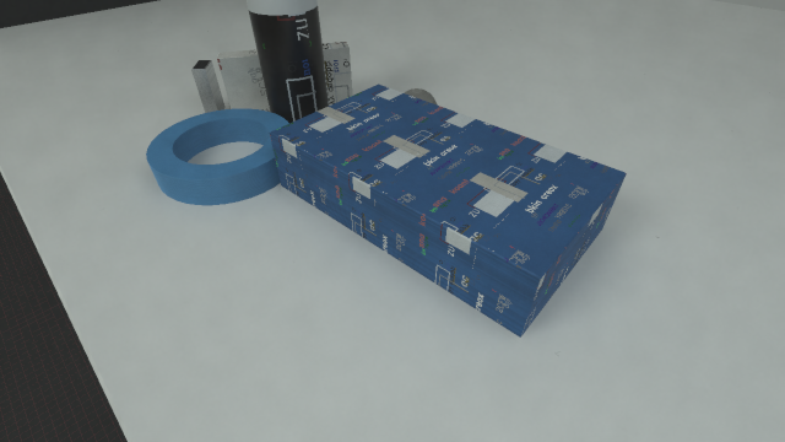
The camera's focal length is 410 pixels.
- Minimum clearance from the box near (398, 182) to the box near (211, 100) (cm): 14
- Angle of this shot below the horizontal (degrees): 41
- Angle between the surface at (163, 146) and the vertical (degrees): 90
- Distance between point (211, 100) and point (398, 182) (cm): 26
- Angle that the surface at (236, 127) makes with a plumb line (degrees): 0
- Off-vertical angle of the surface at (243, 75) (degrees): 0
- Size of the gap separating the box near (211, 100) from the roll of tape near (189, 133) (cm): 4
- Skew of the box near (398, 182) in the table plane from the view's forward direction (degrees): 48
